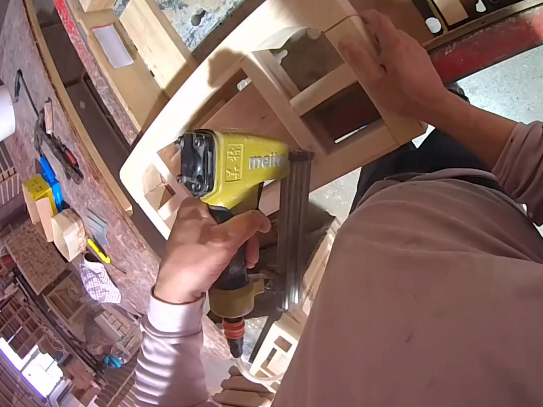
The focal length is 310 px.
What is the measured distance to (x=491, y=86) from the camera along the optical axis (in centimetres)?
85.4

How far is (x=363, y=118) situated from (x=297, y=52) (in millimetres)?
193

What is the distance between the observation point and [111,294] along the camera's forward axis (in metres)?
1.210

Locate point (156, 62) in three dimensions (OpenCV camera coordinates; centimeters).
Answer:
(-25.9, -30.2, 58.8)

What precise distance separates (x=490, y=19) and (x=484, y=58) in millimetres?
54

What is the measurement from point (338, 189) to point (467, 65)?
3.556 feet

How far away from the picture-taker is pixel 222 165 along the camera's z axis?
263 millimetres

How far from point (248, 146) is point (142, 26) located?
0.518 m

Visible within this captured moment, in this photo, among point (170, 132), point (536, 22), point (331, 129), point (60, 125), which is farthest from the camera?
point (60, 125)

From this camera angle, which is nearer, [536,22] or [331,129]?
[536,22]

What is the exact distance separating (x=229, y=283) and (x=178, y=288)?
6.0 cm

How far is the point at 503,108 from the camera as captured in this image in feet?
2.818

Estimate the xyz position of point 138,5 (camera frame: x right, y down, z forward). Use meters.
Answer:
(-0.314, -0.433, 0.534)

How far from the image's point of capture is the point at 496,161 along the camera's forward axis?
0.240 meters

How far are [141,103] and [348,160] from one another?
1.579ft

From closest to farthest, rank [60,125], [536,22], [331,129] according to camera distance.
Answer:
[536,22] → [331,129] → [60,125]

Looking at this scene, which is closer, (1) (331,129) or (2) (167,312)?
(2) (167,312)

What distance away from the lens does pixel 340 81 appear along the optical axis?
1.056ft

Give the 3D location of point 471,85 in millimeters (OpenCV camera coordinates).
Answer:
(718, -448, 895)

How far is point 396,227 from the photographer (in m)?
0.276

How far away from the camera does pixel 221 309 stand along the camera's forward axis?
13.06 inches

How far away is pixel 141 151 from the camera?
52.7cm
